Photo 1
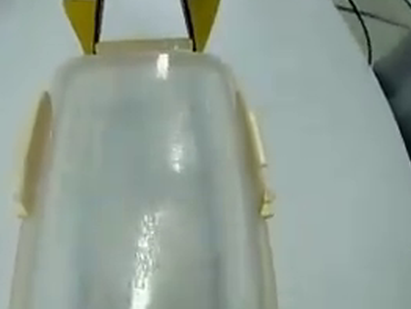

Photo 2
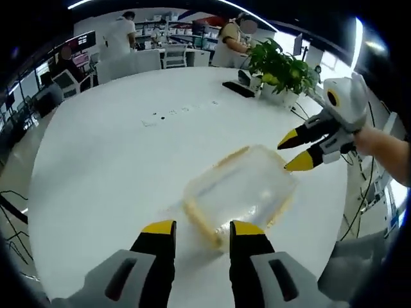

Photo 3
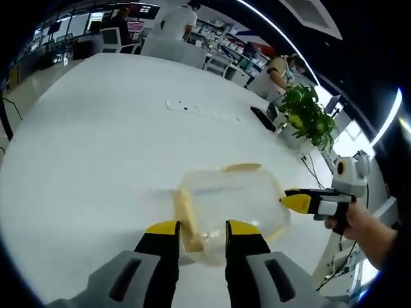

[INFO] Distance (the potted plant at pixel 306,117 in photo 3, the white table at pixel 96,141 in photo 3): 75.0 cm
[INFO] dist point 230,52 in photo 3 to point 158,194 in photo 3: 518.3 cm
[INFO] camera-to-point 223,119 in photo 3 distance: 41.7 cm
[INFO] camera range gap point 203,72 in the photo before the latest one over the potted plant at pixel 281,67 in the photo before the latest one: 33.2 cm
